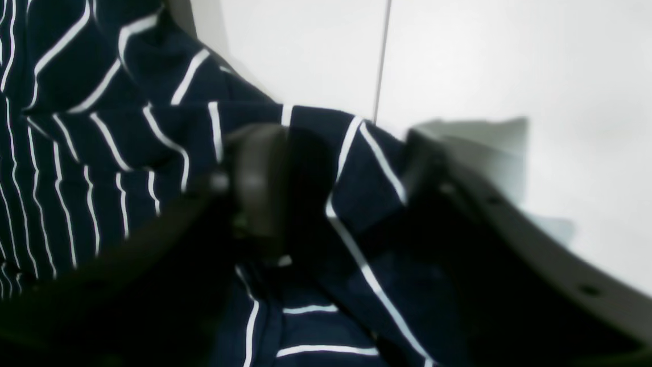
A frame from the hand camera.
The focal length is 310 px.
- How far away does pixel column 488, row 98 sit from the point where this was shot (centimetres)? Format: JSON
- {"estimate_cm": 11.0}
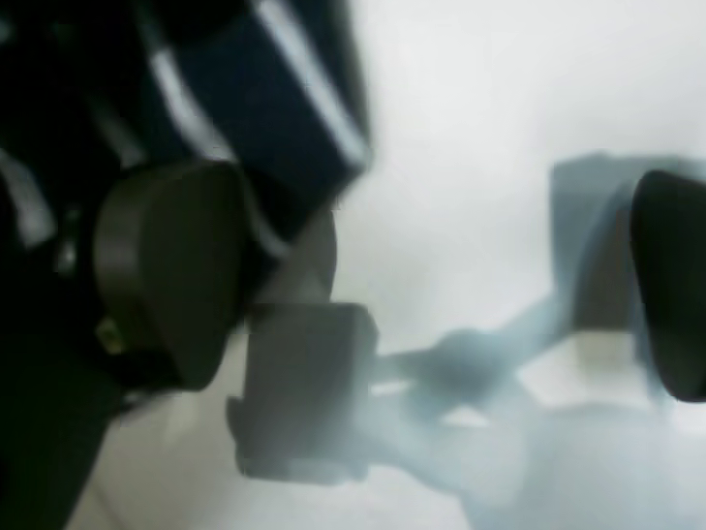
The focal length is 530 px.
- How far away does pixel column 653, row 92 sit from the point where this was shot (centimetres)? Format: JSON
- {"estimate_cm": 10.7}
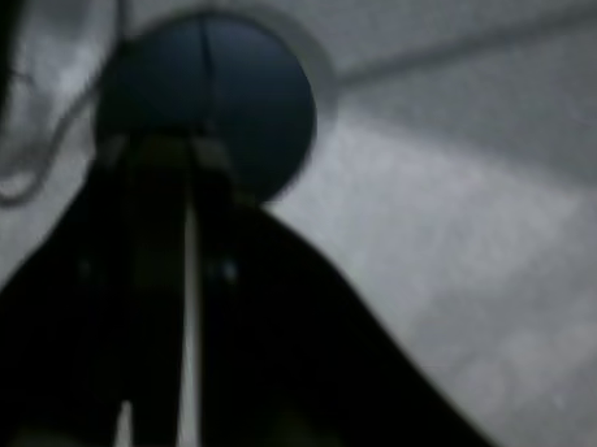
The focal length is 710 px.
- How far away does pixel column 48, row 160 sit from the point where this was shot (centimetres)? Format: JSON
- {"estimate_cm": 29.1}
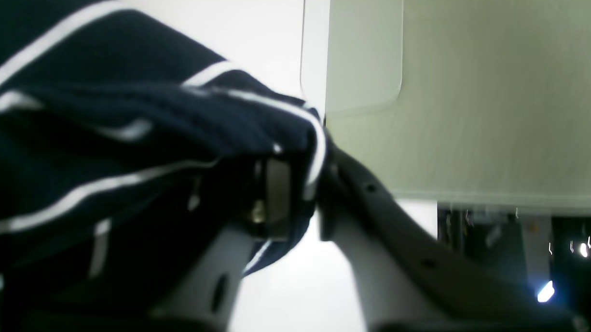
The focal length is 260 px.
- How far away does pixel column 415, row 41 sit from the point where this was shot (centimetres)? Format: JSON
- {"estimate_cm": 28.0}
